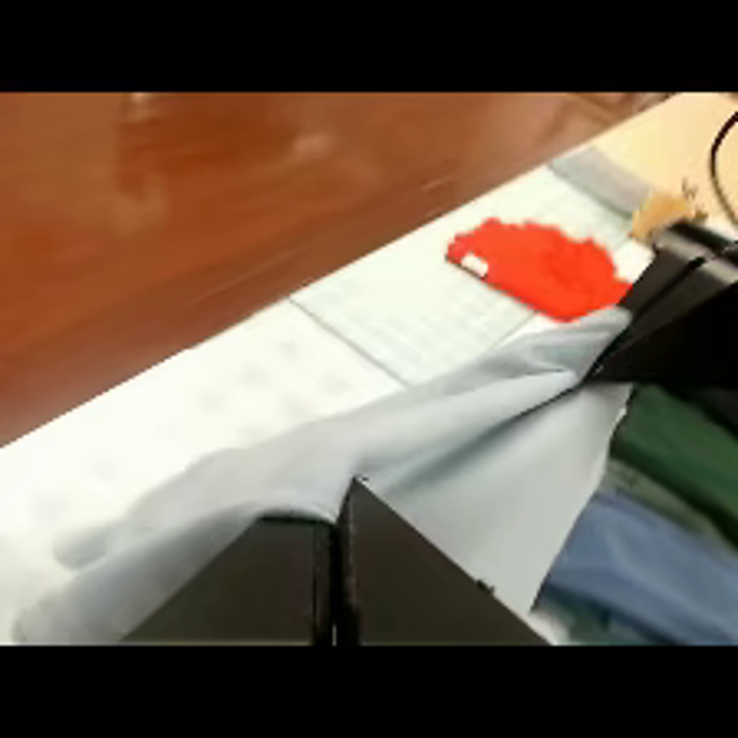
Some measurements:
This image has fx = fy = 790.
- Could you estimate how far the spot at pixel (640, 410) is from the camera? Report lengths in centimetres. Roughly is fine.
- Its depth is about 100 centimetres.
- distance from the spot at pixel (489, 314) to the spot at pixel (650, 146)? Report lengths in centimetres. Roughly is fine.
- Just about 101 centimetres.
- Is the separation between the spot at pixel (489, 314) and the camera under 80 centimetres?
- no
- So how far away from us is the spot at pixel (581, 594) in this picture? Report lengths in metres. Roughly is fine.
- 0.85 metres, roughly.
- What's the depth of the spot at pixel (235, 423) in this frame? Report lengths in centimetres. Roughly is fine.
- About 93 centimetres from the camera.
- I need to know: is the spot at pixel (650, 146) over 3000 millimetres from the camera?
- no
